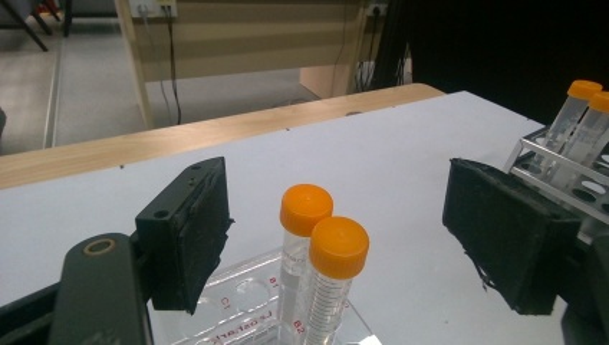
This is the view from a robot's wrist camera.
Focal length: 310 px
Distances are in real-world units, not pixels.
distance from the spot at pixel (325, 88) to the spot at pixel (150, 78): 105 centimetres
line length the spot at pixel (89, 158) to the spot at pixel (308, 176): 26 centimetres
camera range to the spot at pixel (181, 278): 7 centimetres
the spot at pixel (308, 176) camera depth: 34 centimetres
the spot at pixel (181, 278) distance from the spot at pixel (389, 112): 47 centimetres
